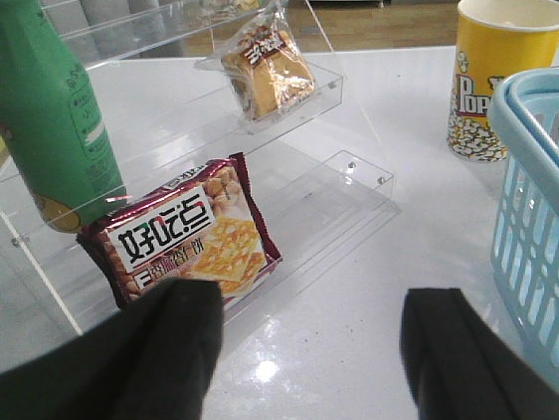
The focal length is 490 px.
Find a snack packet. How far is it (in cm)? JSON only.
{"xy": [197, 228], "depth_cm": 41.2}
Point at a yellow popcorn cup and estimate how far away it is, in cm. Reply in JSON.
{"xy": [509, 31], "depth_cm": 50.2}
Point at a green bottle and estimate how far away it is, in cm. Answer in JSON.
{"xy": [52, 125], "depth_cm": 33.2}
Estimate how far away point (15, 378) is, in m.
0.073
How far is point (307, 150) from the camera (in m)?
0.640
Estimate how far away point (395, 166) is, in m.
0.605
